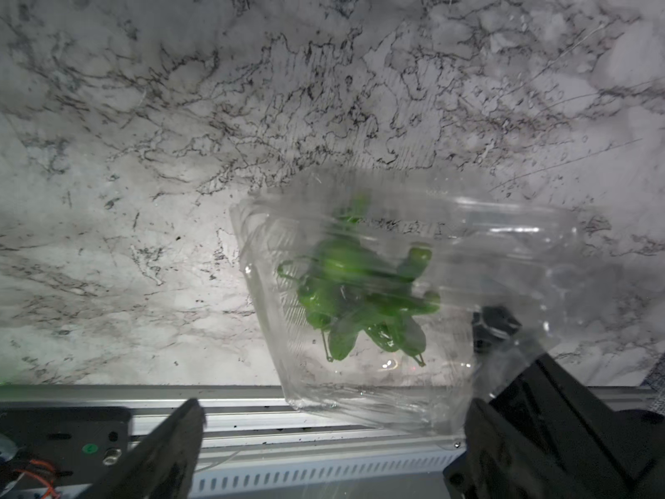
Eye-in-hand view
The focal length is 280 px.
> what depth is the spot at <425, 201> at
Estimated at 9.1 in.
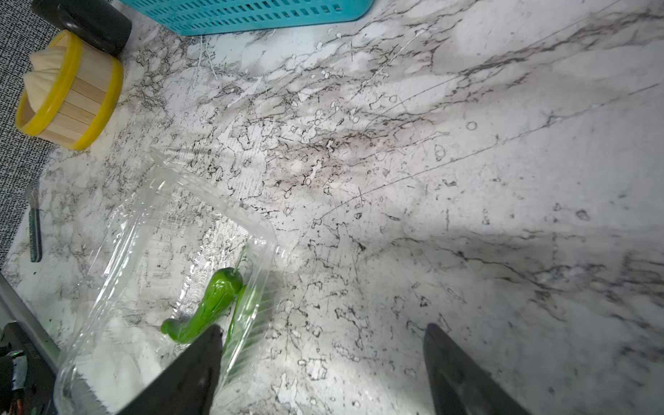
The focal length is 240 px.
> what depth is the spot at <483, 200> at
Estimated at 5.4 in.
